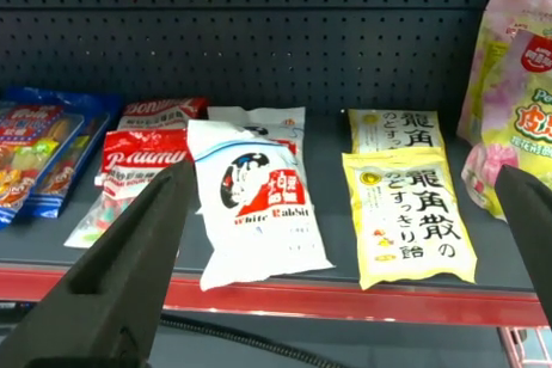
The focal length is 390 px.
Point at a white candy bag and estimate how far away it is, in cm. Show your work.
Pixel: (262, 228)
Endpoints: (200, 205), (309, 195)
Size in pixels = sqrt((309 - 200)^2 + (205 - 195)^2) = 109 px
Physical size ≈ 10.5 cm
Distance = focal length * physical size / size in pixels = 390 * 10.5 / 109 = 37.6 cm
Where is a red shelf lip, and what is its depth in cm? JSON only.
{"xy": [423, 305], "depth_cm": 34.9}
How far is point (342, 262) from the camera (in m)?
0.364
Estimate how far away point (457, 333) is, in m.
0.653
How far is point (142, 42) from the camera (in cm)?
44.8
